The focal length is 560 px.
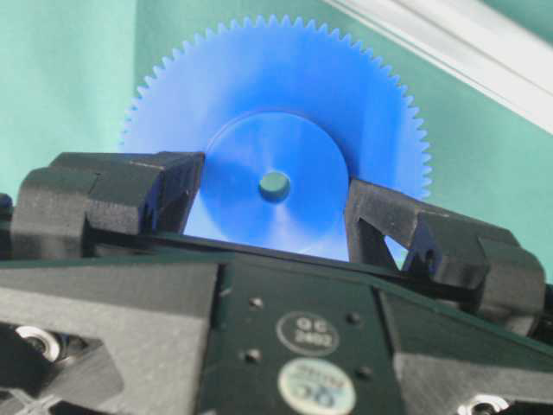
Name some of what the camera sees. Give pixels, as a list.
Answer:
- gear [285,113]

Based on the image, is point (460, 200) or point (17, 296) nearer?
point (17, 296)

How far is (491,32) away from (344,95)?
4.43 inches

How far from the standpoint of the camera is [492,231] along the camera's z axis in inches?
5.16

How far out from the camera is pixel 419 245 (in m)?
0.13

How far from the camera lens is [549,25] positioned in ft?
0.82

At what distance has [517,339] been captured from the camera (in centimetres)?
9.6

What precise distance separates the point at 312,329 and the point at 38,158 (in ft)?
0.87

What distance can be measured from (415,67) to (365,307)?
201mm

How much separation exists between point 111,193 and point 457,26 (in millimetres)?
193

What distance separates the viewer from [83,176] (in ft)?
0.39

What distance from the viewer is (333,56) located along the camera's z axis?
177mm

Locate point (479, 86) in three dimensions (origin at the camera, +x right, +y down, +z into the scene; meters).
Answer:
(0.098, -0.061, 0.267)

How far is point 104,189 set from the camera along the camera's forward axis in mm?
118

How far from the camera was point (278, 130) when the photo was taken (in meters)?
0.18

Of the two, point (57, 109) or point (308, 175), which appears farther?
point (57, 109)

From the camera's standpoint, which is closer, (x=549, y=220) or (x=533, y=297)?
(x=533, y=297)

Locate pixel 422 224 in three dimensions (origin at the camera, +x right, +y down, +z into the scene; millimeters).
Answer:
(36, 2, 133)
